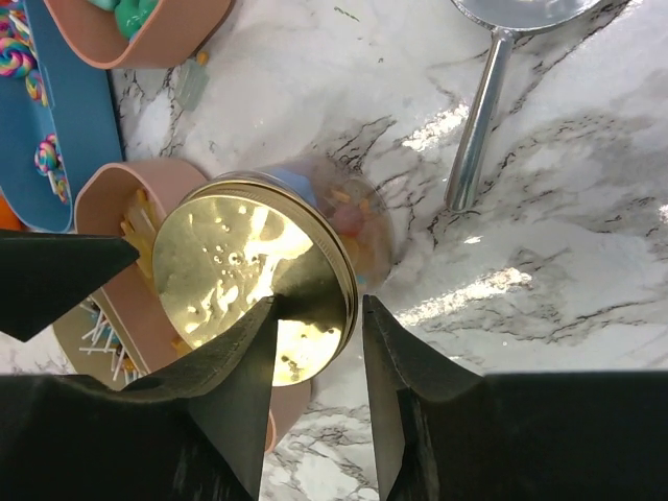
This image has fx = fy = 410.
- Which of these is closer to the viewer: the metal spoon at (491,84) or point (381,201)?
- the metal spoon at (491,84)
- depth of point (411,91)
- 17.0 cm
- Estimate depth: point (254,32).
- 19.9 cm
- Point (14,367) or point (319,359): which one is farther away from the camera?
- point (14,367)
